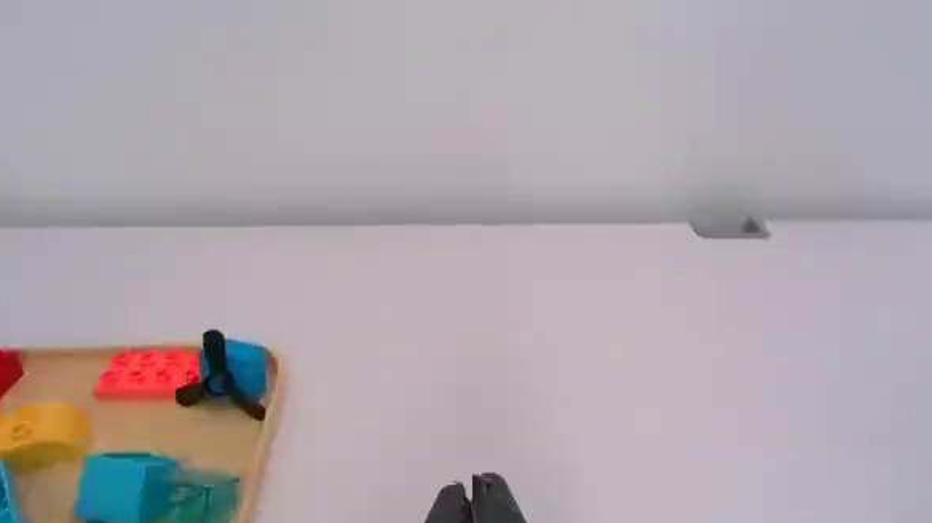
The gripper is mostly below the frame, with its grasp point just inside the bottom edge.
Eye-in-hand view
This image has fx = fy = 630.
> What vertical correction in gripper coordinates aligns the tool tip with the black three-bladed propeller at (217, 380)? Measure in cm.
Shift 13.1 cm down.
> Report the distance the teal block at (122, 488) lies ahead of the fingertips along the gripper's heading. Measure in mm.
147 mm ahead.
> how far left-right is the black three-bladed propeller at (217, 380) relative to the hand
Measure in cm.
Something like 14.4 cm left.
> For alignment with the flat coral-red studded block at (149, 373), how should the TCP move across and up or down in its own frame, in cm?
It's 19.6 cm left and 14.1 cm down.
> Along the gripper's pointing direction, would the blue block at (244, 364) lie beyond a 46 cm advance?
no
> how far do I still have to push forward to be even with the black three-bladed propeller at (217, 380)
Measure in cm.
22.5 cm along the approach axis.
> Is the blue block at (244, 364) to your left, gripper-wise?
yes
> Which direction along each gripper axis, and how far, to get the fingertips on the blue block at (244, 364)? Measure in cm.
Move 13.0 cm left, 12.5 cm down and 23.2 cm forward.
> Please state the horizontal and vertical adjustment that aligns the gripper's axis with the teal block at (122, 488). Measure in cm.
The alignment correction needed for the teal block at (122, 488) in the end effector's frame is 16.3 cm left and 13.9 cm down.
